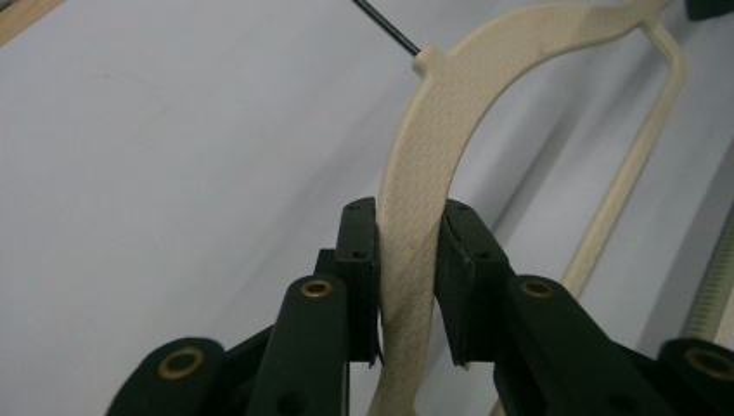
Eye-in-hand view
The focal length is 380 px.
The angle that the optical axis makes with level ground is 62°.
